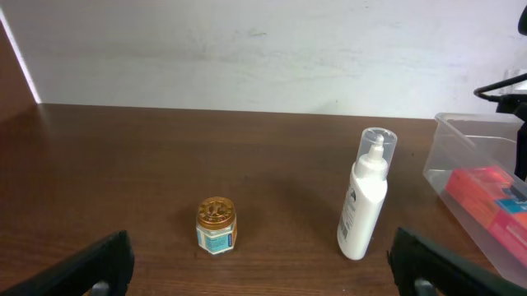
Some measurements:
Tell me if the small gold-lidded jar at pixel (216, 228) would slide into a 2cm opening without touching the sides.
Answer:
Nope.
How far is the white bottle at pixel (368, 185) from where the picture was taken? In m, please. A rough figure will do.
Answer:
Approx. 0.24m.
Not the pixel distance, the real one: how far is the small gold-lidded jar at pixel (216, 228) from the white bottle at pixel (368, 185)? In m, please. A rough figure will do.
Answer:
Approx. 0.15m.
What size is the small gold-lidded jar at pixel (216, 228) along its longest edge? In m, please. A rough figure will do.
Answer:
Approx. 0.06m.
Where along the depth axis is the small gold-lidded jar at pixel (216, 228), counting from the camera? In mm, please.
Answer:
Approx. 266mm.
